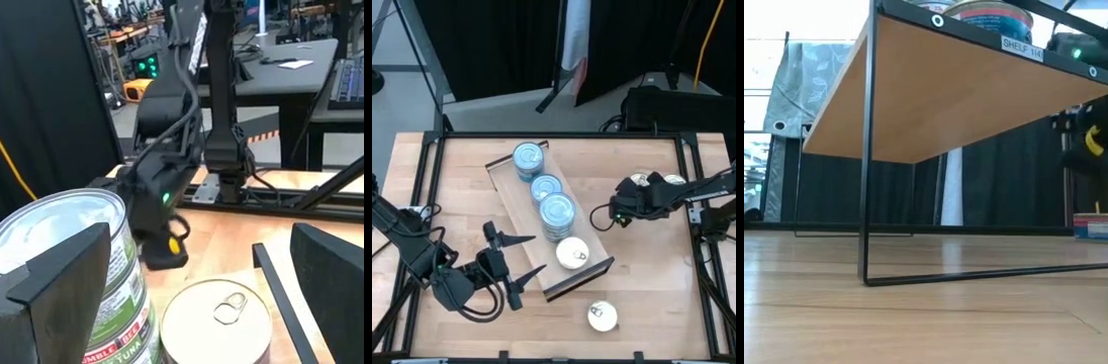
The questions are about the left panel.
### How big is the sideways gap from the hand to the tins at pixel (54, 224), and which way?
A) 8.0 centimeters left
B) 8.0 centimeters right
A)

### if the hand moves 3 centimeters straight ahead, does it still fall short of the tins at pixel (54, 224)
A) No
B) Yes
B)

